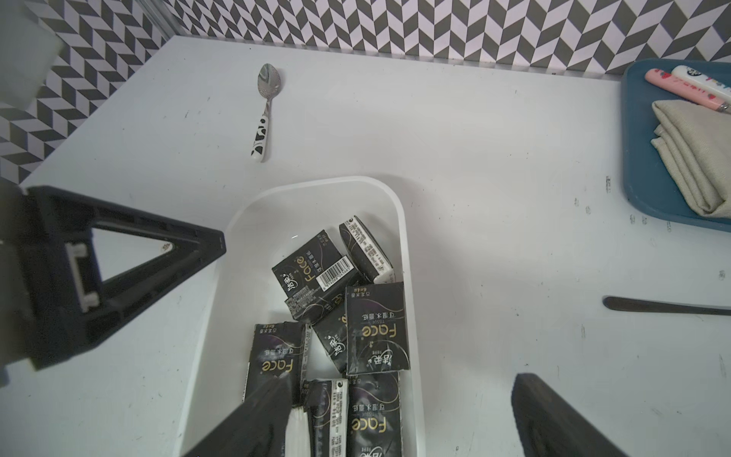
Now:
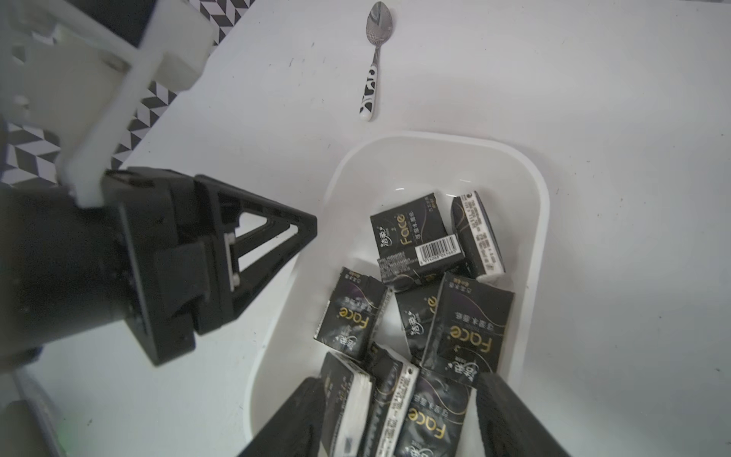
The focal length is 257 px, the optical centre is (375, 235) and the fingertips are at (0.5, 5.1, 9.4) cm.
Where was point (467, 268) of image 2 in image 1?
[365, 277]
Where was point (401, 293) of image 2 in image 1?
[317, 323]
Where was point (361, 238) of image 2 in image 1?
[268, 292]
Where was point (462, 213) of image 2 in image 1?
[348, 235]
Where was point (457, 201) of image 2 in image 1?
[342, 227]
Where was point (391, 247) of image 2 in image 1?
[297, 287]
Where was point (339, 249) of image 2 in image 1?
[249, 309]
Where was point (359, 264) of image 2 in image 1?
[273, 317]
